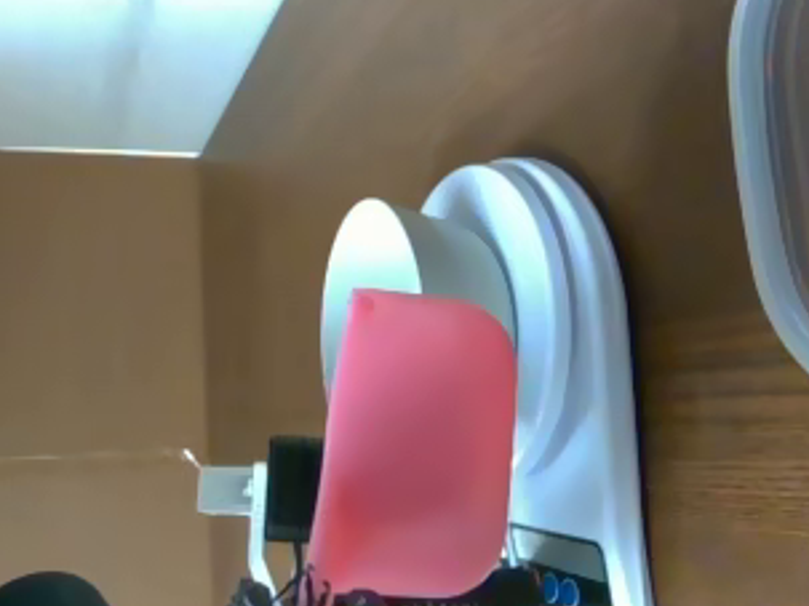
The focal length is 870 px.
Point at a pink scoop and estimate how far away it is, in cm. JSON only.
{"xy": [412, 513], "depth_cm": 10.7}
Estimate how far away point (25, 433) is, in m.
1.100
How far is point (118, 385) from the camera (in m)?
1.142
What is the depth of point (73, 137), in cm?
113.9
